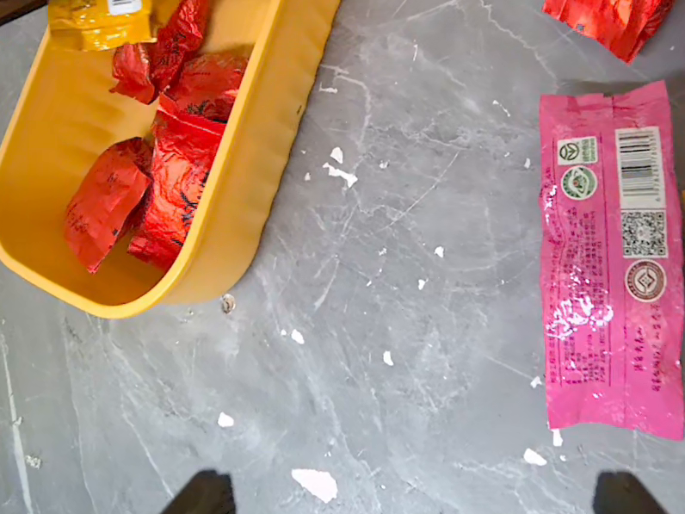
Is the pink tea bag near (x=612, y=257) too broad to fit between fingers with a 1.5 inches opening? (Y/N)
Y
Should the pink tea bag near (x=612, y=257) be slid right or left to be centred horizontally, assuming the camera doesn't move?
left
